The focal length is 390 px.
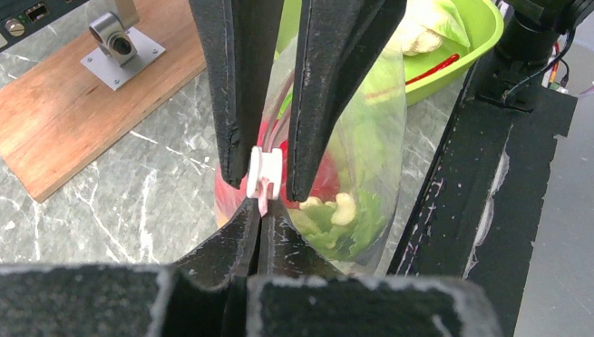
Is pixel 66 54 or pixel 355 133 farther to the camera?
pixel 66 54

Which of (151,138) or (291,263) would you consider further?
(151,138)

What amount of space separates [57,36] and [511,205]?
2.383 feet

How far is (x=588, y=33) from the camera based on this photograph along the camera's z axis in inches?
21.56

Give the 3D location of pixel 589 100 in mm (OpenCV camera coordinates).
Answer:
(364, -85, 494)

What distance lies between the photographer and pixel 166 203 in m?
0.477

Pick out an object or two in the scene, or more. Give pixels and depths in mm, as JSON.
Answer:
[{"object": "white slider", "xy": [265, 170], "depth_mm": 119}]

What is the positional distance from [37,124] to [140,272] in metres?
0.621

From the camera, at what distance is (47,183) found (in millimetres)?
489

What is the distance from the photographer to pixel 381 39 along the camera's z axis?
130mm

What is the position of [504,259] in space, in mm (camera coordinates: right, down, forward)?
(213, 93, 410)

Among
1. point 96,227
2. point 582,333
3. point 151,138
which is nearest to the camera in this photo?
point 582,333

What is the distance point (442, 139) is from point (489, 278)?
0.172 metres

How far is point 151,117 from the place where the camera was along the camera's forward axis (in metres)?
0.543

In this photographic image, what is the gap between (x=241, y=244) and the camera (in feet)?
0.305

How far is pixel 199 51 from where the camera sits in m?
0.581

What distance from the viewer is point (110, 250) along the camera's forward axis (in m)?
0.453

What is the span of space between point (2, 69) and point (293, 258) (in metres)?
0.741
